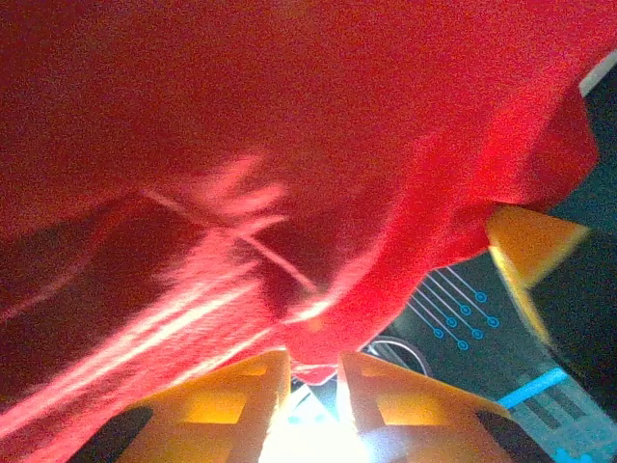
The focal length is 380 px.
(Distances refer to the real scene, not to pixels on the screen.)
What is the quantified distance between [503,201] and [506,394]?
534 millimetres

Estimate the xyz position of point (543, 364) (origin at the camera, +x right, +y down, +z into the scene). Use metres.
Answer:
(0.339, 0.192, 0.536)

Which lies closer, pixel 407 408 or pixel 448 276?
pixel 407 408

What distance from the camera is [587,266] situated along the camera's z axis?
0.503 ft

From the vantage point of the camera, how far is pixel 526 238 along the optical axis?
0.167 m

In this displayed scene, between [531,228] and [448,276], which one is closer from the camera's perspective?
[531,228]

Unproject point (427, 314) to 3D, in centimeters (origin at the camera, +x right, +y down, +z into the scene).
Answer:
(20.3, 14.3, 63.8)

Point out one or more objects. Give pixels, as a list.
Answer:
- red cloth [318, 367]

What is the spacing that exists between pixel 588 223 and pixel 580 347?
378 mm

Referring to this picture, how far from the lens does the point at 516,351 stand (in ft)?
1.832

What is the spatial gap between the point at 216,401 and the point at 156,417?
13 mm

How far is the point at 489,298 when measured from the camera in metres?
0.564

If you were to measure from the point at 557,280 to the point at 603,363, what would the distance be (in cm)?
3.9

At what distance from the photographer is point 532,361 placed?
54.6cm

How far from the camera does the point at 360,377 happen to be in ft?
0.243

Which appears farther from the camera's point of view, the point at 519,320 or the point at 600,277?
the point at 519,320

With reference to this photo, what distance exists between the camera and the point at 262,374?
0.076 m

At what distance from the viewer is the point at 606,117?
0.417 meters
